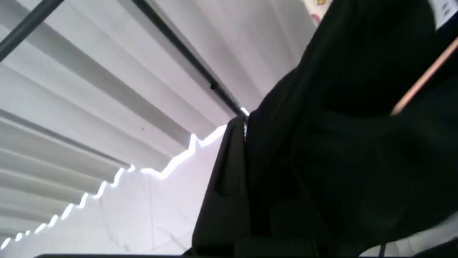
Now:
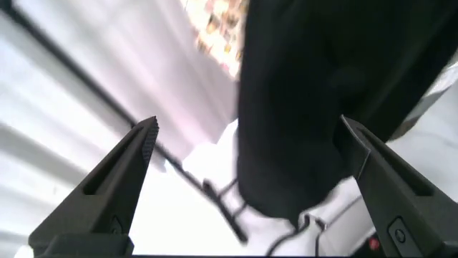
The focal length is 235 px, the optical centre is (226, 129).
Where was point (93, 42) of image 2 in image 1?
out of view
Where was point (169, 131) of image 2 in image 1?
[244, 85]
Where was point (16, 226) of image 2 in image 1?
[120, 153]
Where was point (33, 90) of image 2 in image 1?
[129, 42]
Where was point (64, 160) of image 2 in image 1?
[152, 106]
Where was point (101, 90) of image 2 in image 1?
[185, 42]
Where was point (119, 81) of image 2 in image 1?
[201, 33]
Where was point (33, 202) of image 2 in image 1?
[130, 137]
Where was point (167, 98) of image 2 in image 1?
[246, 51]
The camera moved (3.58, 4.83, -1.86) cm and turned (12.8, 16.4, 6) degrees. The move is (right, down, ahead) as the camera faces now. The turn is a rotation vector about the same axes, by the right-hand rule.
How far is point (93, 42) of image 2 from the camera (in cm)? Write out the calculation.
In image 1: out of view, so can't triangulate
Estimated depth ≈ 88.3 cm
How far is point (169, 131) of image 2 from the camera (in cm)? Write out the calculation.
In image 1: (244, 85)
Lens distortion: small
With the camera's turn undone = (244, 85) rotated by (-12.8, -16.4, -6) degrees = (174, 140)
Disparity in y = 140 - 131 = 9 px, too small to triangulate
Estimated depth ≈ 129.1 cm
